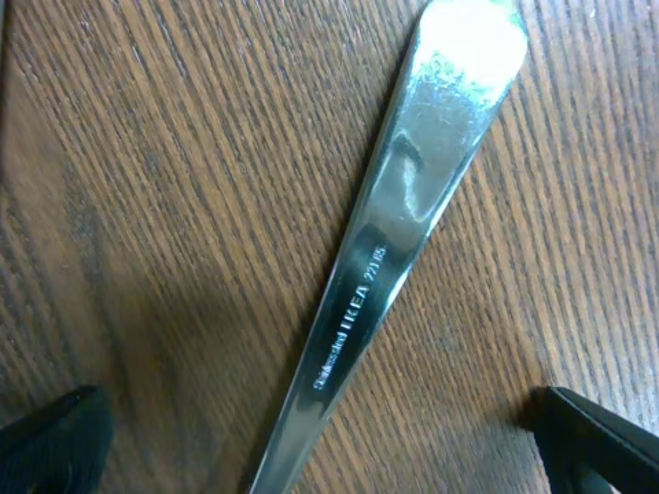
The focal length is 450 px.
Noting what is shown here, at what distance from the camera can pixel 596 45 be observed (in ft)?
0.255

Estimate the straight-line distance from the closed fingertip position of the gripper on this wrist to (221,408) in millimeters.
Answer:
21

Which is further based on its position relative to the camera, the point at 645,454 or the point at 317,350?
the point at 317,350

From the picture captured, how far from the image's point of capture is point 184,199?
0.276 feet

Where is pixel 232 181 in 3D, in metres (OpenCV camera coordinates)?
(-0.018, -0.012, 0.083)

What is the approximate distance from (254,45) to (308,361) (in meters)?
0.060

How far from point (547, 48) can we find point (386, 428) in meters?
0.081

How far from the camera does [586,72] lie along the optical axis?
0.079m

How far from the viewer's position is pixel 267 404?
96 millimetres

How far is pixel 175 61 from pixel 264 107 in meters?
0.017

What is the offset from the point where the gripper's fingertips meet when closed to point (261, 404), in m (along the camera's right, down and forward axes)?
(-0.012, 0.000, 0.001)

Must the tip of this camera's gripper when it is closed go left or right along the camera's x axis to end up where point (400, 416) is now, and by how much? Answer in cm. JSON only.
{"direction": "right", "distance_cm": 1.8}

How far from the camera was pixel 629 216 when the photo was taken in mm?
86

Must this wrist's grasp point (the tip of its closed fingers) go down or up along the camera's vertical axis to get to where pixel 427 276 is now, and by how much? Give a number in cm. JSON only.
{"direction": "up", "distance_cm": 2.9}

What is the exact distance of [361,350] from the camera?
89 mm

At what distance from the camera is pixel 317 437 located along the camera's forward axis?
9.6 cm

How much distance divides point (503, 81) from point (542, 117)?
0.036 feet

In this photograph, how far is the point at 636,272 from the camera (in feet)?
0.292

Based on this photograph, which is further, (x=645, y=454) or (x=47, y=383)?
(x=47, y=383)

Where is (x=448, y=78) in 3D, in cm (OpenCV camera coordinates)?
(2.0, -2.8, 7.5)

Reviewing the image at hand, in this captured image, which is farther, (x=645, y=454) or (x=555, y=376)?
(x=555, y=376)

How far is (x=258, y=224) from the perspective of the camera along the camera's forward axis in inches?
3.37

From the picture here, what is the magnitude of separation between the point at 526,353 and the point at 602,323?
0.016 metres

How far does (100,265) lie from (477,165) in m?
0.075

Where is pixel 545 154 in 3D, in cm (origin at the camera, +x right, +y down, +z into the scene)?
(4.0, -1.7, 8.3)
